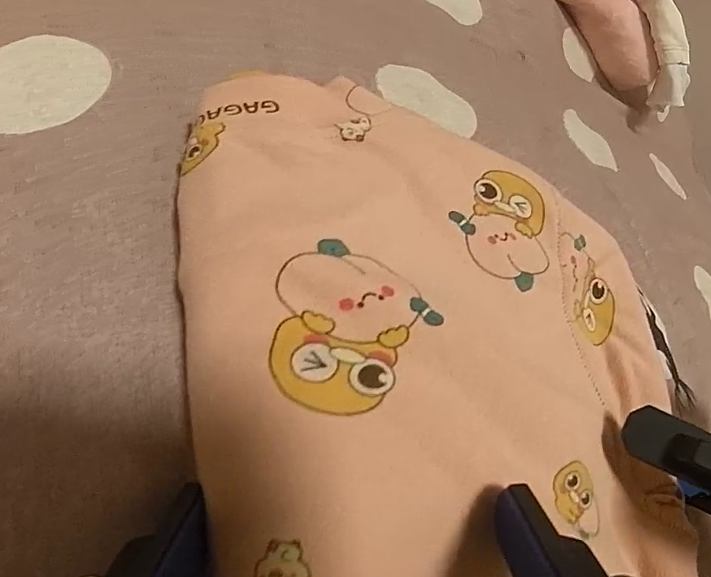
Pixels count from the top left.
**From the camera, how far is the folded peach garment at (403, 405) in centimetres? No need to be exact. Write numbers in words.**
twelve centimetres

**Estimate how far from the lens the surface at (404, 424) is. [centimetres] No need to be exact. Write numbers in words.**
eleven centimetres

